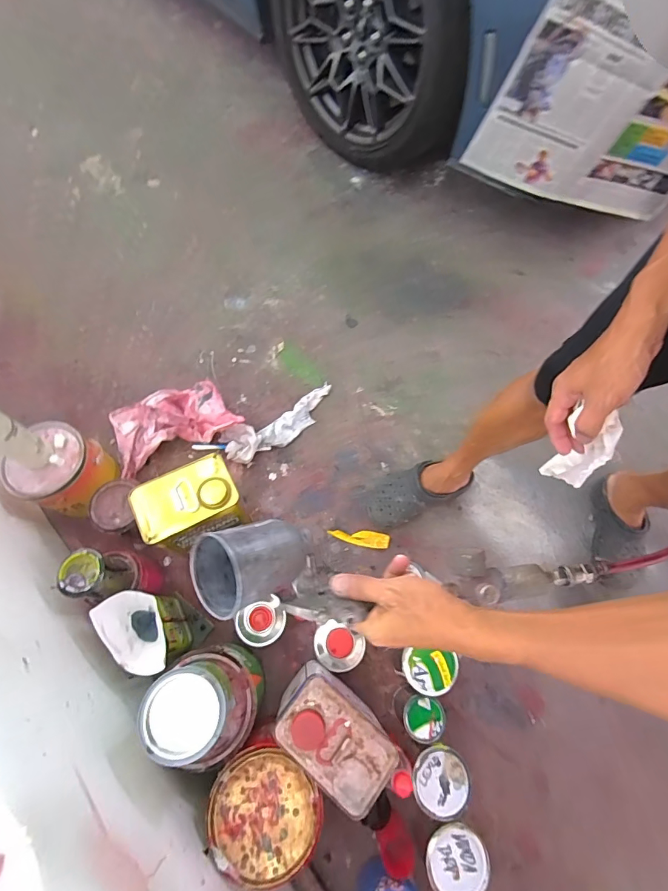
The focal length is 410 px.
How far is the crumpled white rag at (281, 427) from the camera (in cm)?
101.8
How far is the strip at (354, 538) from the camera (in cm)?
93.9
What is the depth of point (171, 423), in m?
0.93
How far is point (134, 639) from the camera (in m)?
0.70
